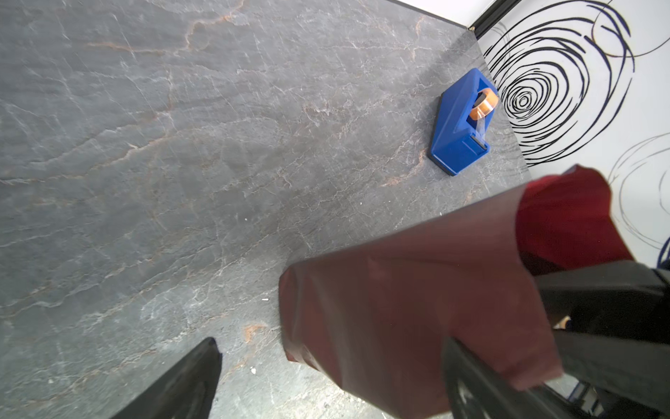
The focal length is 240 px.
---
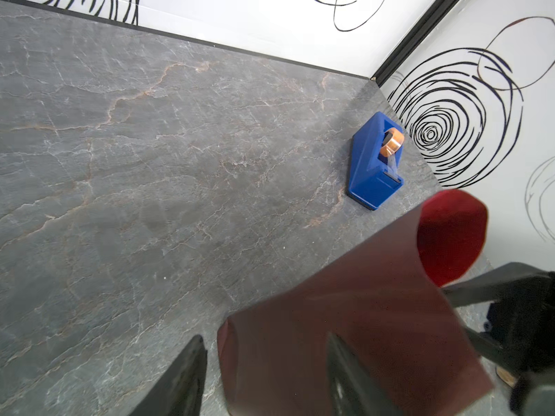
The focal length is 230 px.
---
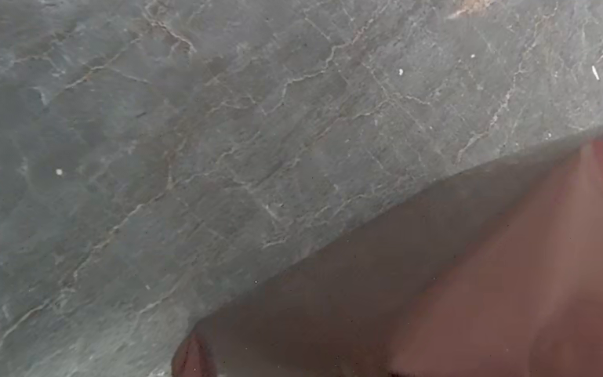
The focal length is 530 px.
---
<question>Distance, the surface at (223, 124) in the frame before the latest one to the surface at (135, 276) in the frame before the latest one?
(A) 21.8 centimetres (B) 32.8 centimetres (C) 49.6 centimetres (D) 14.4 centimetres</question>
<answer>A</answer>
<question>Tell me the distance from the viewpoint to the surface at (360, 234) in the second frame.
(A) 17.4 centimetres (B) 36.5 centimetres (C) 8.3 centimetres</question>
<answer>B</answer>
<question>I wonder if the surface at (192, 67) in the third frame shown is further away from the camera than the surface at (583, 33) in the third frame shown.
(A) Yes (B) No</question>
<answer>B</answer>
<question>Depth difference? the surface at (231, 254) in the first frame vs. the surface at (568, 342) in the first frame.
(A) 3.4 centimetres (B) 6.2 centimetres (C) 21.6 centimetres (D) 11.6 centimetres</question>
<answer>D</answer>
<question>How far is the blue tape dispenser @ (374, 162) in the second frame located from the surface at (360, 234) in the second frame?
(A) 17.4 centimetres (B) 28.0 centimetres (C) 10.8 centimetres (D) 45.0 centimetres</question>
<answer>C</answer>
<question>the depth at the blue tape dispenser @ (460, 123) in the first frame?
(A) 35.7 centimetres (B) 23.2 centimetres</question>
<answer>A</answer>
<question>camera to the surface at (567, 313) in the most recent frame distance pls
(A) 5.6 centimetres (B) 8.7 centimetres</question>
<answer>B</answer>
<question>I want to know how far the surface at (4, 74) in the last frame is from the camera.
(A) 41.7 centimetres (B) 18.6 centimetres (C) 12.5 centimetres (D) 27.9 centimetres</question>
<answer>B</answer>
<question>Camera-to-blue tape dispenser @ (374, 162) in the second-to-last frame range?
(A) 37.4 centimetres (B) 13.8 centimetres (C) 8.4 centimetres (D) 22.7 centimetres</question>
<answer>A</answer>
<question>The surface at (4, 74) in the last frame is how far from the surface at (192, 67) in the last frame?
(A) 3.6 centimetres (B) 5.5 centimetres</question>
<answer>B</answer>
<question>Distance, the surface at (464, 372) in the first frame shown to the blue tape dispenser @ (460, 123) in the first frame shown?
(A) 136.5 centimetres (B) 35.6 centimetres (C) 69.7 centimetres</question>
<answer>B</answer>
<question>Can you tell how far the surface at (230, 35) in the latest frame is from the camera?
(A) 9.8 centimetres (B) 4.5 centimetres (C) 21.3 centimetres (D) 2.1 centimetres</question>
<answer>C</answer>
